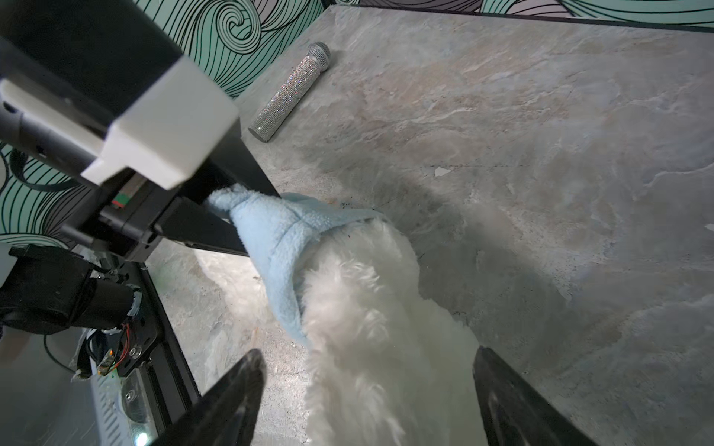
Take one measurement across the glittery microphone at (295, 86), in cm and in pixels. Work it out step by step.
Real size ≈ 22.9 cm
Endpoints: (256, 137), (327, 47)
Apparent size = √((327 - 256)² + (137 - 47)²) = 115 px
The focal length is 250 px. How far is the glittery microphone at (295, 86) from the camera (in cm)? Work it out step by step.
Depth = focal length × real size / apparent size = 250 × 22.9 / 115 = 49.8 cm
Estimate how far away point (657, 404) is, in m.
0.188
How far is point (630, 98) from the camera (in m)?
0.301
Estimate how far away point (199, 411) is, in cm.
6.4
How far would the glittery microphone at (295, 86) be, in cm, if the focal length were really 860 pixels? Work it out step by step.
Depth = focal length × real size / apparent size = 860 × 22.9 / 115 = 171.3 cm
